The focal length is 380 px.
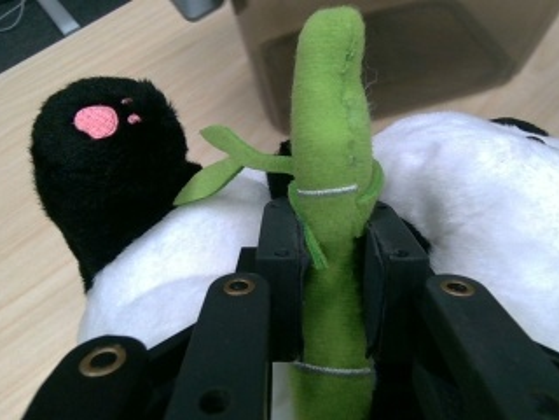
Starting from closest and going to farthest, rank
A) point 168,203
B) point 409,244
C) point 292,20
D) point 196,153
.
point 409,244, point 168,203, point 292,20, point 196,153

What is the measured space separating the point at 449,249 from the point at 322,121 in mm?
45

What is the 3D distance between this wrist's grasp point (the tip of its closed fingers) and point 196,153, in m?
0.19

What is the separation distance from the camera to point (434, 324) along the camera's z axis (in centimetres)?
6.5

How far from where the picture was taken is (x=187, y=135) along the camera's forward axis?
0.29 meters

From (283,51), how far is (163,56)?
0.18 m

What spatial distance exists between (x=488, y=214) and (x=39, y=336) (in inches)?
9.77

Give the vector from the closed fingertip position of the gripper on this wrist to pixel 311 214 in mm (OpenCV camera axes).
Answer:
(-6, -6, -22)

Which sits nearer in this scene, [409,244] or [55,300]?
[409,244]

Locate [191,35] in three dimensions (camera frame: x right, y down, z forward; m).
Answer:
(-0.083, -0.163, 0.358)

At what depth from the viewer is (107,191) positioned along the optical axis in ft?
0.32

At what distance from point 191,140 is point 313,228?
21.9 centimetres

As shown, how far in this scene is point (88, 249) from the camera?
0.10 m

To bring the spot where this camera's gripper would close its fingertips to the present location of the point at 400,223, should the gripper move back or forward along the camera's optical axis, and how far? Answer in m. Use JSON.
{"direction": "back", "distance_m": 0.024}

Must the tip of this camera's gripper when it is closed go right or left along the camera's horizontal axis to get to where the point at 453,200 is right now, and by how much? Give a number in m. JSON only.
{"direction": "right", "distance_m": 0.030}

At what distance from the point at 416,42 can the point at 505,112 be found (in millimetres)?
98

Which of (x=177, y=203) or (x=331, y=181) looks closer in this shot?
(x=331, y=181)

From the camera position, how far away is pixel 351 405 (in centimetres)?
9.0

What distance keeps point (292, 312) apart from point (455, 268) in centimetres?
4.3

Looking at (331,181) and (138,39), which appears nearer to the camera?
(331,181)

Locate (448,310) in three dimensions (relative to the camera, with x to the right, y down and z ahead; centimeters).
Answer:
(2.8, 1.7, 6.3)

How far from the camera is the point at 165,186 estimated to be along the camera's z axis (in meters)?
0.12

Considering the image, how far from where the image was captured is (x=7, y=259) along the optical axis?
0.847ft

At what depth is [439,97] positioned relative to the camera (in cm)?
27.1

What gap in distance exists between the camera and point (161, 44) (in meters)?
0.36

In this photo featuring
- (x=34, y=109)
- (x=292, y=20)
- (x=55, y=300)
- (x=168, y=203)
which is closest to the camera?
(x=168, y=203)

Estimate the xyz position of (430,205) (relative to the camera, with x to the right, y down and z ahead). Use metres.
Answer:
(0.039, -0.001, 0.097)
